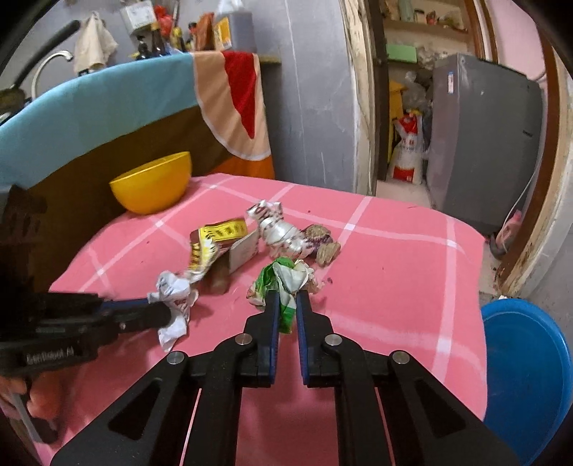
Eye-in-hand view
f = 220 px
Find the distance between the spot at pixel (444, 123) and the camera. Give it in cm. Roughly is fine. It's about 75cm away.
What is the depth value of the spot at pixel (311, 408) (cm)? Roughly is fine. The spot at pixel (311, 408) sits about 9cm away.
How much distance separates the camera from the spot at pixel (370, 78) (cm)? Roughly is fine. About 44cm from the camera.
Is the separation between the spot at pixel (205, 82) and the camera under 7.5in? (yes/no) no
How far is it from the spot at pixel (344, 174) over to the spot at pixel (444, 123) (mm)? About 709mm.
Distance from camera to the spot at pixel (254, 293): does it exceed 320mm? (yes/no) no
